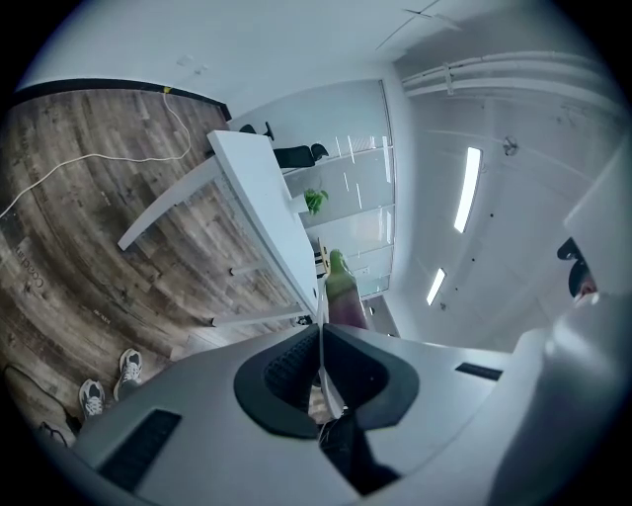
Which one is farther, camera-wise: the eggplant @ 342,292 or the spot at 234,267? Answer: My answer is the spot at 234,267.
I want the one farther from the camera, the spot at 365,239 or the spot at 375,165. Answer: The spot at 365,239 is the more distant one.
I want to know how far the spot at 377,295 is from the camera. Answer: I'd say 4.71 meters.
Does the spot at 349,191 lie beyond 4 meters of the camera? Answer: Nope
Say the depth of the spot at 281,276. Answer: Roughly 0.56 meters from the viewpoint.
